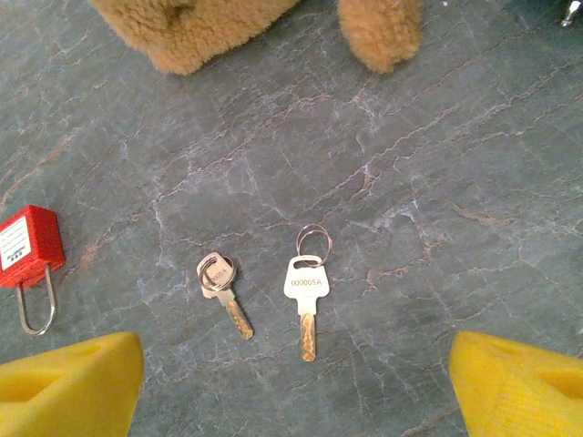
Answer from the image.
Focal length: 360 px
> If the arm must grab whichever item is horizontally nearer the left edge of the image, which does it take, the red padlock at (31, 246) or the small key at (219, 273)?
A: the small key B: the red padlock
B
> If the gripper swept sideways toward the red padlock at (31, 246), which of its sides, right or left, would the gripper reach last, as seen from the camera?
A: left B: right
A
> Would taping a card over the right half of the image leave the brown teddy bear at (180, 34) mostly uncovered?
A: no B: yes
B
